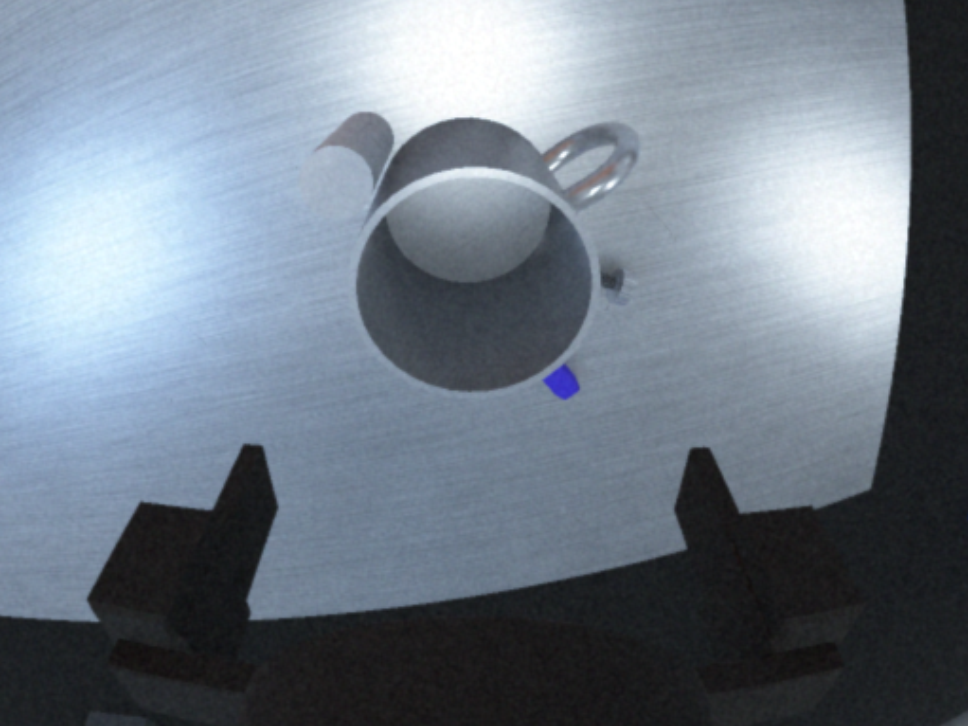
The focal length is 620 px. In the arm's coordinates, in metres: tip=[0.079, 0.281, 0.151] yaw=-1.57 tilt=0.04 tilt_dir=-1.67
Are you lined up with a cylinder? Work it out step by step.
Cylinder: pixel (347, 165)
Spot straight below the gripper: (461, 206)
Gap right in the image ≈ -0.041 m
Gap up in the image ≈ 0.039 m
Image right, in the arm's axes = (cos(yaw), sin(yaw)) = (cos(-1.57), sin(-1.57)) = (0.001, -1.000)
Image up, in the arm's axes = (-sin(yaw), cos(yaw)) = (1.000, 0.001)
Move = gap right × image right + gap up × image up = -0.041 × (0.001, -1.000) + 0.039 × (1.000, 0.001) = (0.039, 0.041) m
Target = tip + move = (0.079, 0.281) + (0.039, 0.041) = (0.118, 0.322) m
Length of the move = √(0.039² + 0.041²) = 0.057 m
Lined up (within 0.02 m)? 0.057 ≥ 0.02, so no
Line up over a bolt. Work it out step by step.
Bolt: pixel (620, 285)
Spot straight below the gripper: (461, 206)
Gap right in the image ≈ 0.079 m
Gap up in the image ≈ -0.037 m
Image right, in the arm's axes = (cos(yaw), sin(yaw)) = (cos(-1.57), sin(-1.57)) = (0.001, -1.000)
Image up, in the arm's axes = (-sin(yaw), cos(yaw)) = (1.000, 0.001)
Move = gap right × image right + gap up × image up = 0.079 × (0.001, -1.000) + (-0.037) × (1.000, 0.001) = (-0.037, -0.079) m
Target = tip + move = (0.079, 0.281) + (-0.037, -0.079) = (0.042, 0.202) m
Length of the move = √((-0.037)² + (-0.079)²) = 0.087 m
Lined up before moving (within 0.02 m)? 0.087 ≥ 0.02, so no
